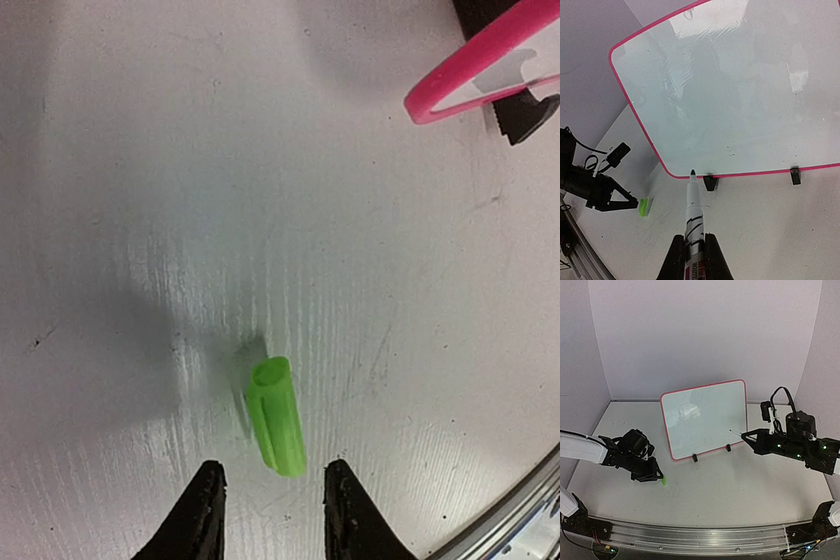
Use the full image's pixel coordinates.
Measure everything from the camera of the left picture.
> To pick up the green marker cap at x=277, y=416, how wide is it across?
1.5 cm
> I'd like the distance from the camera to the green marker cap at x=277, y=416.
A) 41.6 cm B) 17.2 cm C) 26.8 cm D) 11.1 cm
D
